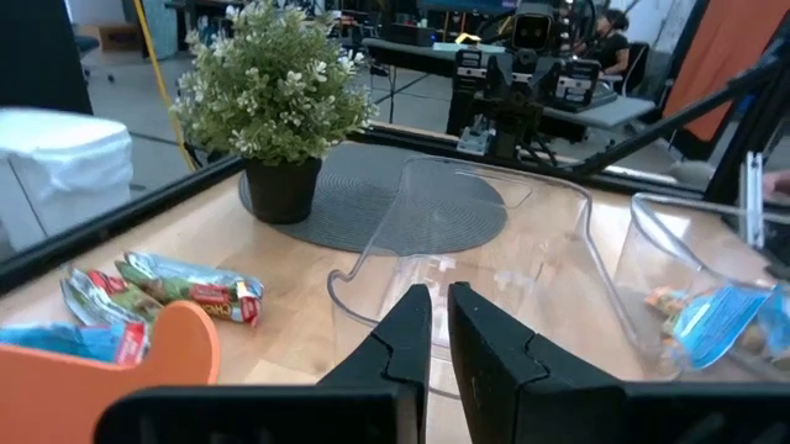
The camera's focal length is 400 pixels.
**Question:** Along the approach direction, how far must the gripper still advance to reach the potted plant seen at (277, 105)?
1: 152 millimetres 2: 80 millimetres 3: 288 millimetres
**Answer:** 3

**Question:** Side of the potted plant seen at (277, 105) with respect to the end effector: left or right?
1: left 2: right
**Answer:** 1

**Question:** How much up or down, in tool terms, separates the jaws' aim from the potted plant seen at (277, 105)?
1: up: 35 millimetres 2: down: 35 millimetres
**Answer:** 1

